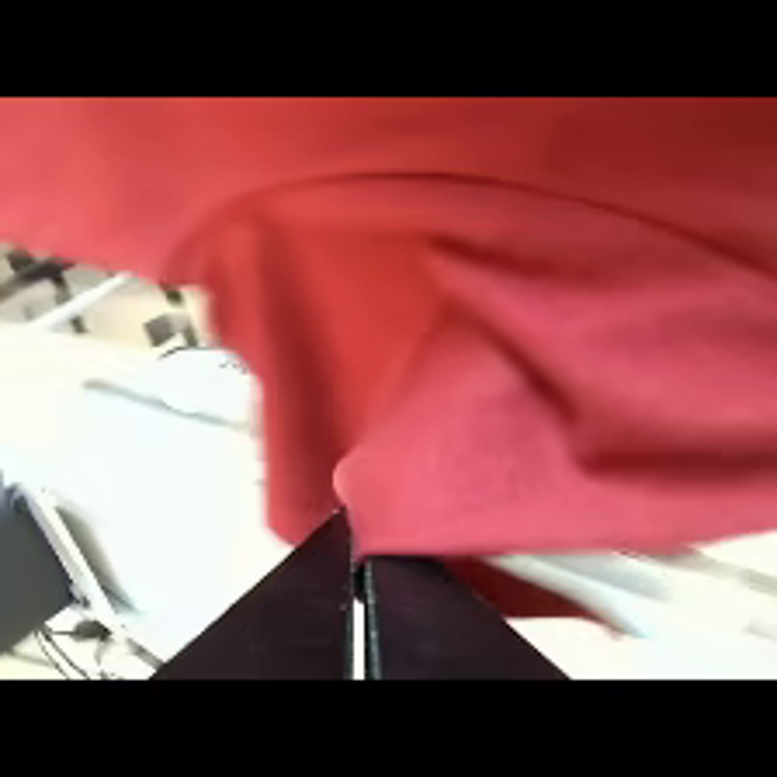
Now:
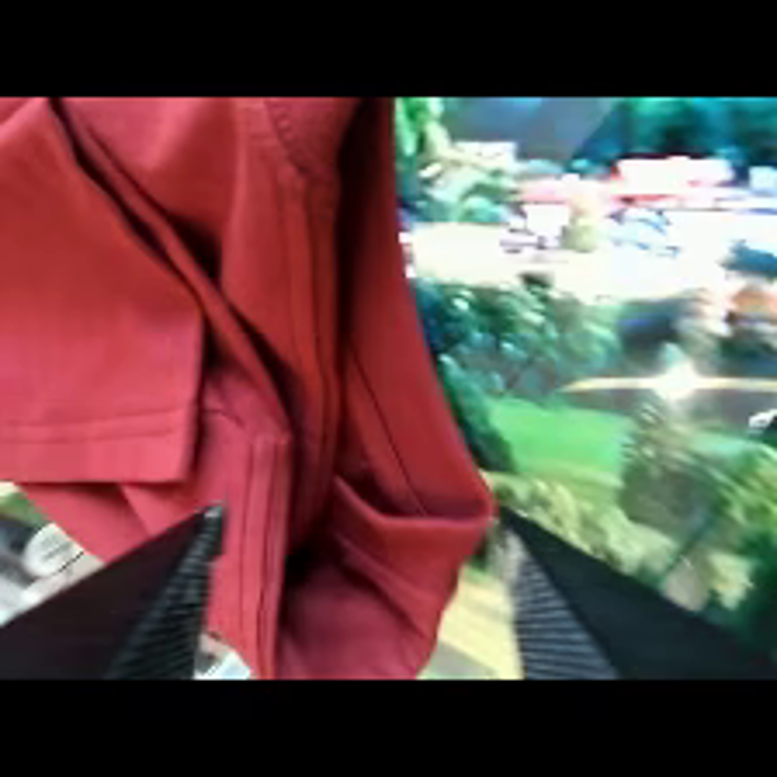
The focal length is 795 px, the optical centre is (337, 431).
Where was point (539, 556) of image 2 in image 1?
on the gripper
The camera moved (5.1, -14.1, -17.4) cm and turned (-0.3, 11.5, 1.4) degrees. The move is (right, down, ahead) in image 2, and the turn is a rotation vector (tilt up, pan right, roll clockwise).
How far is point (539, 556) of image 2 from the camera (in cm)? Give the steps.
Same point in image 1: it moves with the camera, so can't triangulate
Depth ≈ 14.0 cm
